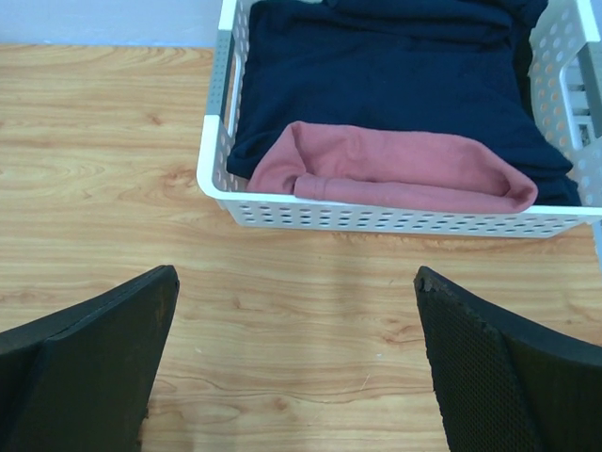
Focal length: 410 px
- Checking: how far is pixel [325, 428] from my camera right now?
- 29.6 cm
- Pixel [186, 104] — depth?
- 39.3 cm
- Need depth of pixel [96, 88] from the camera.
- 40.1 cm
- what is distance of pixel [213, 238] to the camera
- 34.7 cm
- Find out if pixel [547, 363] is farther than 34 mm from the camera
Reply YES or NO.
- YES
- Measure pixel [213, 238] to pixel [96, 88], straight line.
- 20.2 cm
